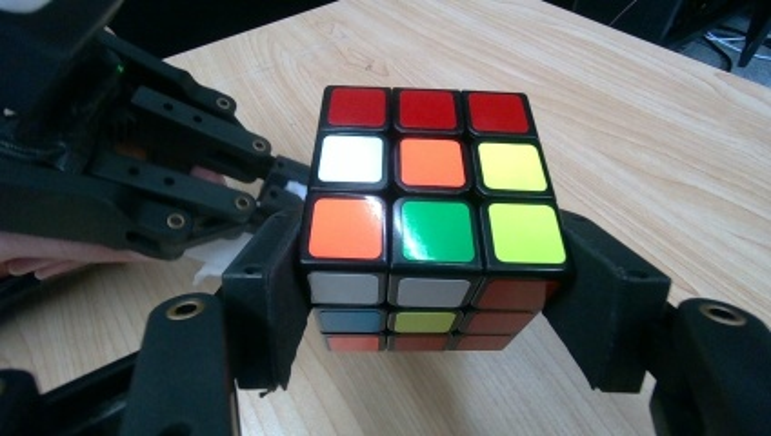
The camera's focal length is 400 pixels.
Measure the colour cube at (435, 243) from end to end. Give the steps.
True size ≈ 6.7 cm
Edge pixels: (435, 89), (435, 349)
Size in pixels = 349 − 89 = 260 px
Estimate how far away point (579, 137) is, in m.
0.256
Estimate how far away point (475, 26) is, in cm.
36.7
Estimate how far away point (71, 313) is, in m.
0.197
